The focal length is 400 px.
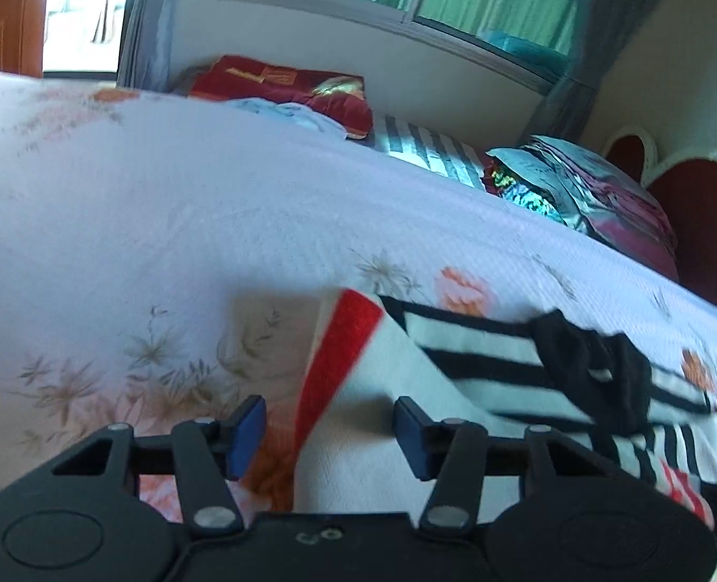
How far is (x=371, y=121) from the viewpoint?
127.5cm

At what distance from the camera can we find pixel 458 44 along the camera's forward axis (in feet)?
4.852

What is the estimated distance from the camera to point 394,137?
1.416 meters

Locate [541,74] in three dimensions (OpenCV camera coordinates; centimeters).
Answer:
(90.9, -105.9, 156.5)

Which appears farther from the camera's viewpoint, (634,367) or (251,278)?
(634,367)

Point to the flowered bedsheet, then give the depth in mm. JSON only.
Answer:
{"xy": [130, 248], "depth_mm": 211}

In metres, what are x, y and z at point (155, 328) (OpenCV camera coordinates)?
(-0.103, 0.018, 0.181)

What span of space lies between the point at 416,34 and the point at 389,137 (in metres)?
0.569

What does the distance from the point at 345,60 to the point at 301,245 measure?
5.160ft

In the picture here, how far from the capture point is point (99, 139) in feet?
0.927

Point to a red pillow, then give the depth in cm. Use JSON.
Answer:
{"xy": [289, 89], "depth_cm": 122.3}

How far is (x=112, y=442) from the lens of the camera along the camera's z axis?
0.251ft

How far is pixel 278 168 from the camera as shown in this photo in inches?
13.05

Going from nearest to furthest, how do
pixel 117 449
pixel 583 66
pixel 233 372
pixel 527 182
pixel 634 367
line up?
pixel 117 449 < pixel 233 372 < pixel 634 367 < pixel 527 182 < pixel 583 66

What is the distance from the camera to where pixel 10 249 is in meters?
0.171

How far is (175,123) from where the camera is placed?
34.0cm

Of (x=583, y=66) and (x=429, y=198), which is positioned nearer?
(x=429, y=198)

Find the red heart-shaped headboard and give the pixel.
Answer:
(698,216)

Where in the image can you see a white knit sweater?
(454, 375)

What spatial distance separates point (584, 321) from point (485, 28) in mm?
1983

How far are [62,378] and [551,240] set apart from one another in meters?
0.473
